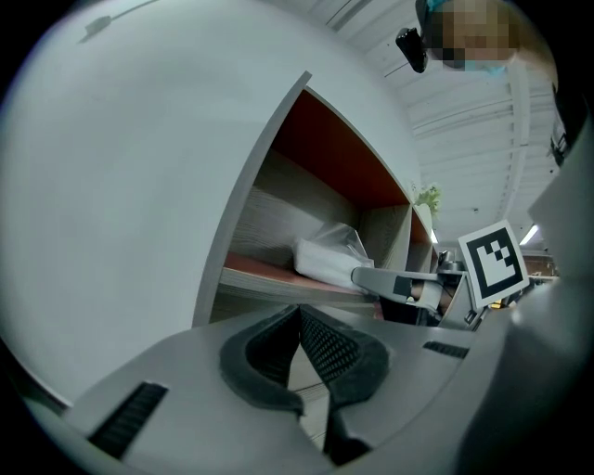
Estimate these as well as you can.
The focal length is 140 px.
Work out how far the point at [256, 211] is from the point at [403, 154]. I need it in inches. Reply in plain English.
That's roughly 34.1 in.
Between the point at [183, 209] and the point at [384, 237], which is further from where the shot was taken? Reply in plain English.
The point at [384, 237] is more distant.
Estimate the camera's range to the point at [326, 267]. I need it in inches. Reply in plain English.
The depth is 7.0 in.
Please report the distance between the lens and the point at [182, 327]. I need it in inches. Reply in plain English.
The point at [182, 327] sits about 6.4 in away.
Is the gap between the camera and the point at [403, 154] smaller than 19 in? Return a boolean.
False
